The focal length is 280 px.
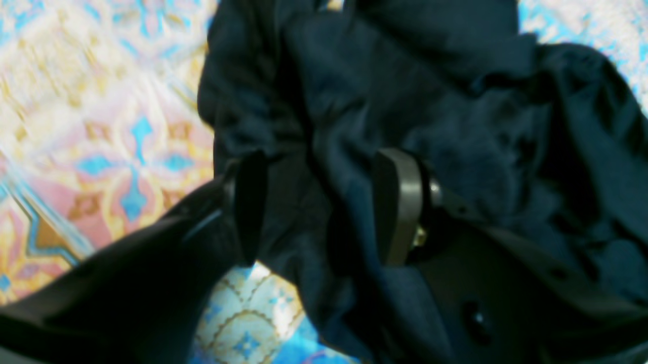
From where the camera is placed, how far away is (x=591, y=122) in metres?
0.22

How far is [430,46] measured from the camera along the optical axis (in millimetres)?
170

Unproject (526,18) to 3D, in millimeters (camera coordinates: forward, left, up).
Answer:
(286, -208, 176)

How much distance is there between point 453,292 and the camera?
7.9 cm

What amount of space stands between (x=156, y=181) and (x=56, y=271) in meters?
0.06

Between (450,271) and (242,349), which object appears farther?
(242,349)

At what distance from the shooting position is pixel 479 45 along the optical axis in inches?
6.69

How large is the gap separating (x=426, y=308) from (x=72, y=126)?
0.22 meters

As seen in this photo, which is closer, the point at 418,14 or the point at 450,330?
the point at 450,330

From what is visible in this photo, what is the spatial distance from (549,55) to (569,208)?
124 mm

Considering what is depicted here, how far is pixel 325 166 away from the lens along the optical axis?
0.15 meters

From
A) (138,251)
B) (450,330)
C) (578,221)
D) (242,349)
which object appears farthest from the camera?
(578,221)

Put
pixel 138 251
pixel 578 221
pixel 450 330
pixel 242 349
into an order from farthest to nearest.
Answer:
pixel 578 221 → pixel 242 349 → pixel 450 330 → pixel 138 251

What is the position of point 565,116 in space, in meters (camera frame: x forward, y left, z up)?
(0.187, -0.163, 0.047)

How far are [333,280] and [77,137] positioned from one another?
16.7 cm

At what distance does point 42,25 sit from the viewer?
0.568 ft

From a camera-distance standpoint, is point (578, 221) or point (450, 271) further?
point (578, 221)

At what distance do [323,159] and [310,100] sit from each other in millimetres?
39

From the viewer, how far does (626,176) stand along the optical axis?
21.2cm

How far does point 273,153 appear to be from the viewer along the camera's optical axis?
0.526 ft

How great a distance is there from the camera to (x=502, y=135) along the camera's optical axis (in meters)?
0.16

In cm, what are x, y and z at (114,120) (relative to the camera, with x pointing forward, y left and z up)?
(16.4, 12.9, 3.9)

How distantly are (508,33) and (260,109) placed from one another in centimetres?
16.9
